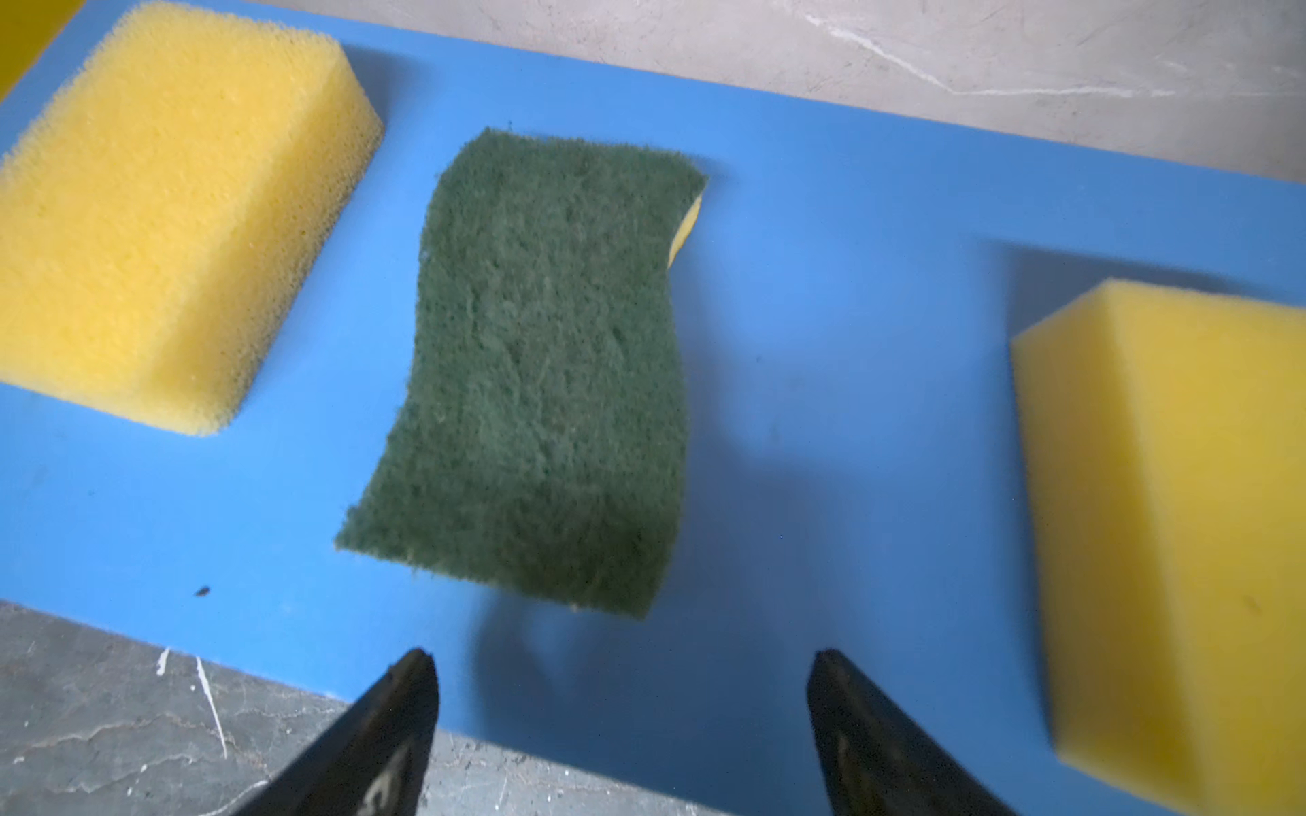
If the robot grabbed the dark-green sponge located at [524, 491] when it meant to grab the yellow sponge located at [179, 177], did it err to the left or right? Right
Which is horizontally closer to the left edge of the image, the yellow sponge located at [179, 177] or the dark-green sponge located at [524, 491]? The yellow sponge
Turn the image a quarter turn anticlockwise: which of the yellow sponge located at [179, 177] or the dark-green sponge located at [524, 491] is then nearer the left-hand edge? The yellow sponge
